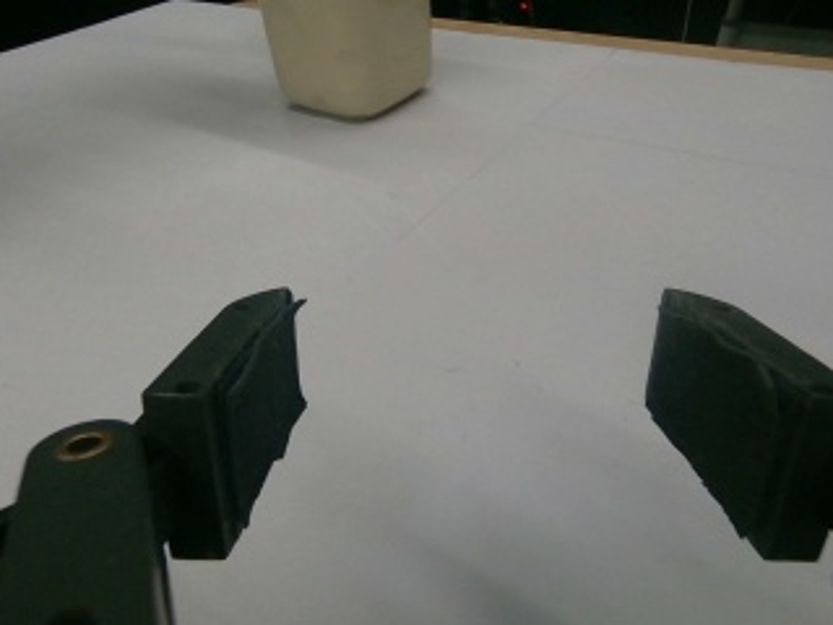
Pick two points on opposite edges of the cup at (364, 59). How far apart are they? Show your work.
Real span ~ 9.5 cm
Endpoints: (272, 59), (430, 59)
Apparent span = 430 - 272 = 158 px
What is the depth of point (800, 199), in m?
0.24
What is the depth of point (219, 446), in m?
0.07
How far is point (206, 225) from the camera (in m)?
0.26
